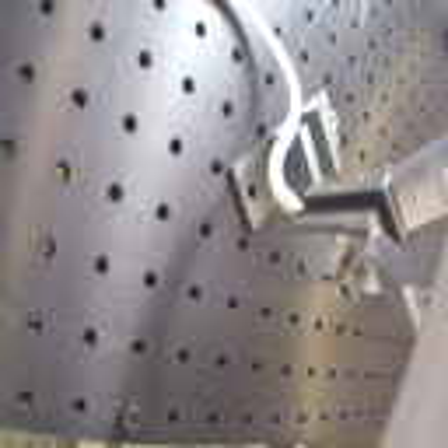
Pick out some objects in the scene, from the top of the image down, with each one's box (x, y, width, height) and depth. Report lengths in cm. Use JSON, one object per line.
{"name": "metal bracket", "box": [228, 91, 115, 140], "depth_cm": 18.8}
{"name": "silver screw", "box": [122, 406, 18, 24], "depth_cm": 16.6}

